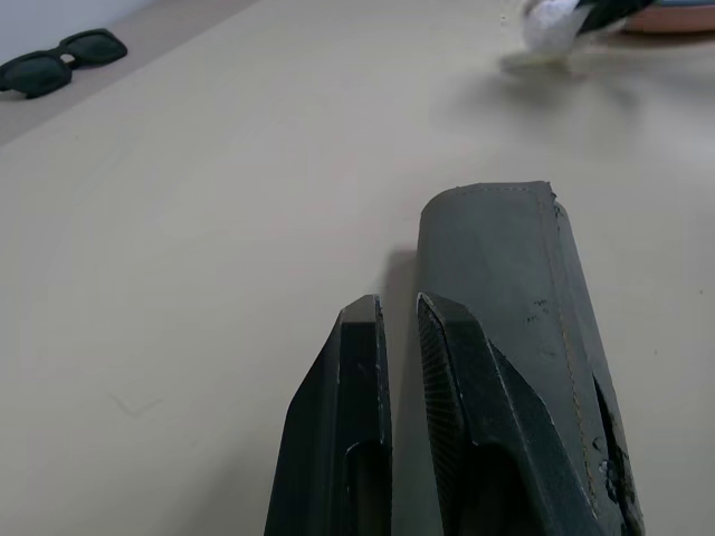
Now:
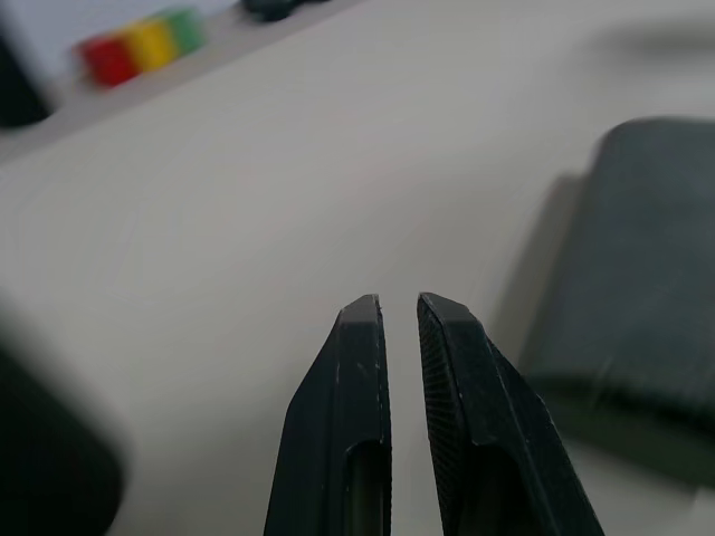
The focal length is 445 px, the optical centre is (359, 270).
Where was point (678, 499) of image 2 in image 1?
out of view
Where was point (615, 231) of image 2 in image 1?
hidden
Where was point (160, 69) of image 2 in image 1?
out of view
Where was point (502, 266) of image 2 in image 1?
hidden
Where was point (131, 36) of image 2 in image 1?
out of view
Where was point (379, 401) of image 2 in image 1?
on the gripper
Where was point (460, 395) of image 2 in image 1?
on the gripper
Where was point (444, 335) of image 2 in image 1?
on the gripper
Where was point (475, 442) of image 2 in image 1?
on the gripper
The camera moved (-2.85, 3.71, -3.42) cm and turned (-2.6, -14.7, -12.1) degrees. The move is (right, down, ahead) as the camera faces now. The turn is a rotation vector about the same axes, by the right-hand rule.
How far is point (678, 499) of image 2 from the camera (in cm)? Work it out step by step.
Same point in image 1: out of view, so can't triangulate
Depth ≈ 12.0 cm
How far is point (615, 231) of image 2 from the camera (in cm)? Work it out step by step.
Same point in image 1: hidden, so can't triangulate
Depth ≈ 14.8 cm
